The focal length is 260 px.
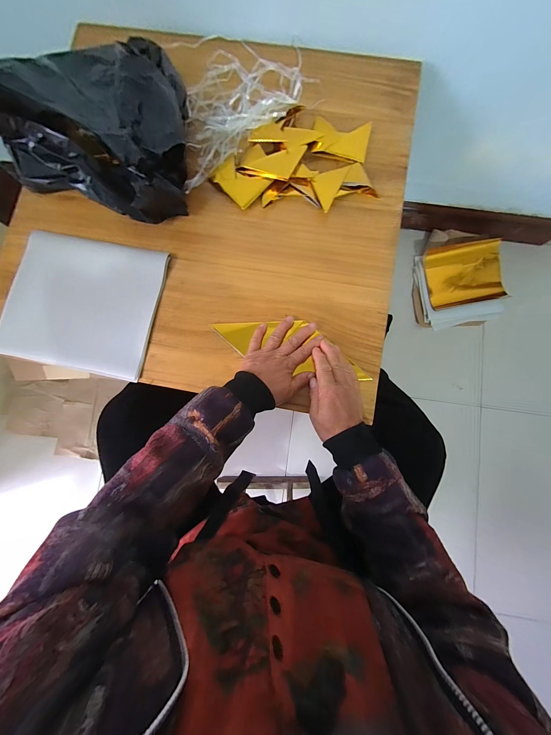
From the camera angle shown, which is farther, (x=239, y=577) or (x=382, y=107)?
(x=382, y=107)

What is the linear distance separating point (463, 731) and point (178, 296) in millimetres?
508

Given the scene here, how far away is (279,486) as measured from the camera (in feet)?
2.619

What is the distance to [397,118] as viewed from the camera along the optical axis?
0.450 meters

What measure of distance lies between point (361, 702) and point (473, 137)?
100.2 cm

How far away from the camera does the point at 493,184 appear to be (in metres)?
0.705

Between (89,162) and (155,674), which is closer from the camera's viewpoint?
(155,674)

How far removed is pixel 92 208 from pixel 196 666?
0.611 m

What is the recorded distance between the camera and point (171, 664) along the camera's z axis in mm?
160

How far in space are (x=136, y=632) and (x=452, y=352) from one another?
3.304 ft

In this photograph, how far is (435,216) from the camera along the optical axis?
94.3 cm

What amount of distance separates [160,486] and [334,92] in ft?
2.244

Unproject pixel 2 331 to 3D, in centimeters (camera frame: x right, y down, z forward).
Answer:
(-43.9, -5.9, 42.1)

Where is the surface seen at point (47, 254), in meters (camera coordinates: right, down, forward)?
(-0.372, -0.184, 0.427)

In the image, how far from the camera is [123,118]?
1.278ft

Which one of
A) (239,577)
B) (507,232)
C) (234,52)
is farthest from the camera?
(507,232)

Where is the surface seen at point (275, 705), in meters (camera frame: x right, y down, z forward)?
(0.000, 0.194, 0.150)

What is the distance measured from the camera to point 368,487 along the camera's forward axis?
307 mm

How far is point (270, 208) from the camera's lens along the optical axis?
44.5 cm

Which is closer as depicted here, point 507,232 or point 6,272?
point 6,272

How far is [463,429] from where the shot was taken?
830 millimetres

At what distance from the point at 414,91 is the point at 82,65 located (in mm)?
583

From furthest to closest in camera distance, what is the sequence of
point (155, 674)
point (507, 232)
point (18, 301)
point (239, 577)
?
point (507, 232)
point (18, 301)
point (239, 577)
point (155, 674)
